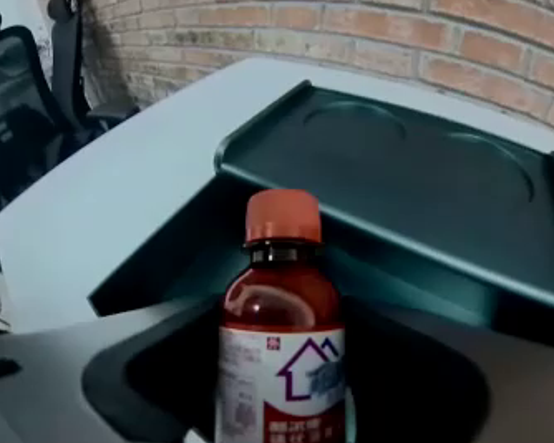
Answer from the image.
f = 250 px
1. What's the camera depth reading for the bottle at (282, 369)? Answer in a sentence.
The camera is 3.0 in from the bottle at (282, 369).
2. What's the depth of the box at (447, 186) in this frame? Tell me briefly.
5.6 in.
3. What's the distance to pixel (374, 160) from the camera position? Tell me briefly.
Around 6.4 in.
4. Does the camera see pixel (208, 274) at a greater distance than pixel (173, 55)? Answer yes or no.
no
